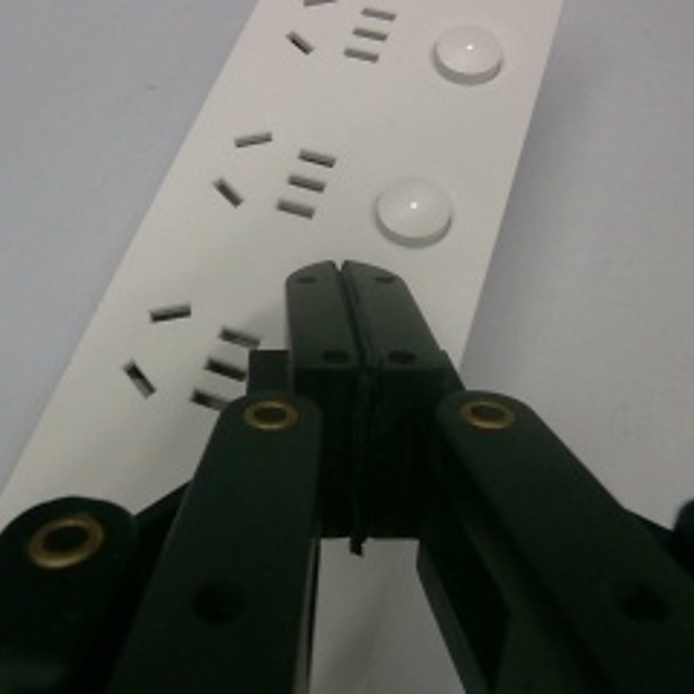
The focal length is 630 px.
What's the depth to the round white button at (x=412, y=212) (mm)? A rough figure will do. Approximately 121 mm.
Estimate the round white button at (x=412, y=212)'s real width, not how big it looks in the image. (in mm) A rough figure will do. roughly 14 mm
